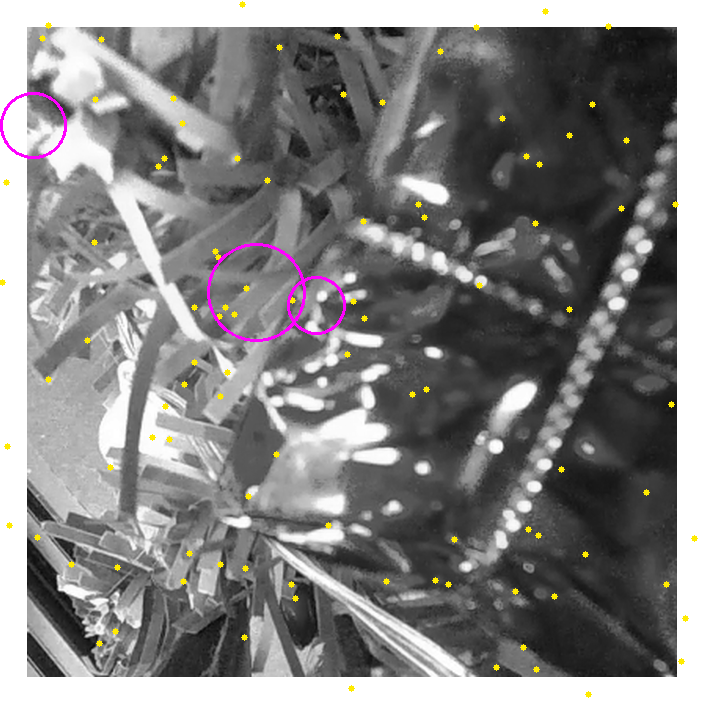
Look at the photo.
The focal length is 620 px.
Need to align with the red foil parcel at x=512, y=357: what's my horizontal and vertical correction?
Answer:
Shift it 1.7 cm to the right and 5.4 cm up.
